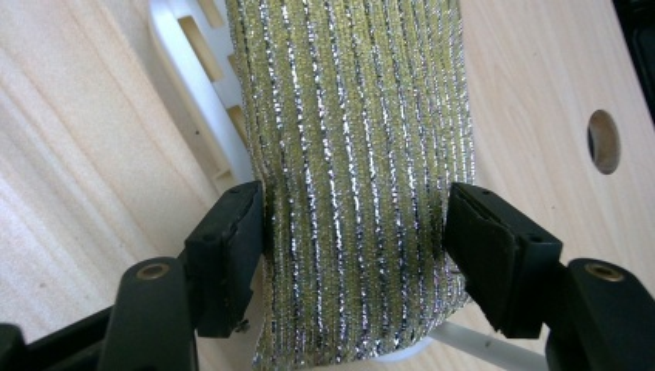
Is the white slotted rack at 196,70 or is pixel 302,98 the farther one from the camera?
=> That's the white slotted rack at 196,70.
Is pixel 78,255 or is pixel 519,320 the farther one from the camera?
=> That's pixel 78,255.
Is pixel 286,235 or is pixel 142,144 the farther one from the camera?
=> That's pixel 142,144.
